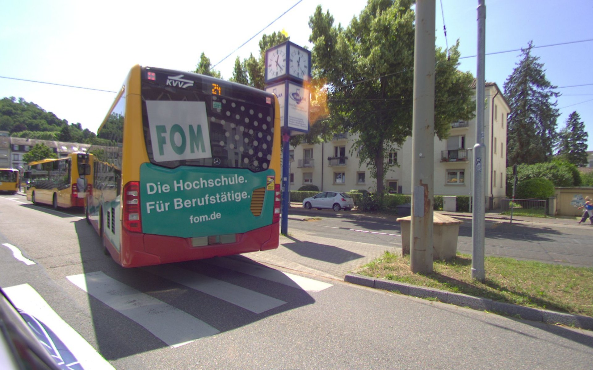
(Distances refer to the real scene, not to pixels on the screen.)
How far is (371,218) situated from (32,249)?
45.9ft

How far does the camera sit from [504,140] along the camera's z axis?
31.9 meters

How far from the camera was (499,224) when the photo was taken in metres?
14.9

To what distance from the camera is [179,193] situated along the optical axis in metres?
4.30

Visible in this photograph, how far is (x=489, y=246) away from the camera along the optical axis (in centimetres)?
900

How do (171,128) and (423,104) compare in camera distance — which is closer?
(171,128)

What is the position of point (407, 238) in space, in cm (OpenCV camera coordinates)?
(383, 175, 1018)

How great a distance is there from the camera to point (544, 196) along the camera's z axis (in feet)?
85.2

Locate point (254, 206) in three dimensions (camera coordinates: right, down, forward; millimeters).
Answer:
(-623, 352, 5059)

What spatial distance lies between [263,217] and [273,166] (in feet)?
2.80

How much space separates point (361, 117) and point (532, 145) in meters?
29.0

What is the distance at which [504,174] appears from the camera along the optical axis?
3191 cm

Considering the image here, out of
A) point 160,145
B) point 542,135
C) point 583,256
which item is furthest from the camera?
point 542,135

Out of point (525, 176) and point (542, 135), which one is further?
point (542, 135)

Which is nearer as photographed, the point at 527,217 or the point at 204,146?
the point at 204,146

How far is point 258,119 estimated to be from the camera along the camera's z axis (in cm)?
508

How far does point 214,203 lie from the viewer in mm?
4604

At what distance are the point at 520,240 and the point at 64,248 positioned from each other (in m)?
13.1

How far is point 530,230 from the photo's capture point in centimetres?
1336

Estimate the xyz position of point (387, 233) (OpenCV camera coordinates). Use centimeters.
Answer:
(349, 178, 1129)

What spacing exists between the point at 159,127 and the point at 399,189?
29359 mm

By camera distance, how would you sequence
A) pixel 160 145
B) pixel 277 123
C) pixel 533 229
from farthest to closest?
1. pixel 533 229
2. pixel 277 123
3. pixel 160 145

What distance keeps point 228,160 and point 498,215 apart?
22.7 metres
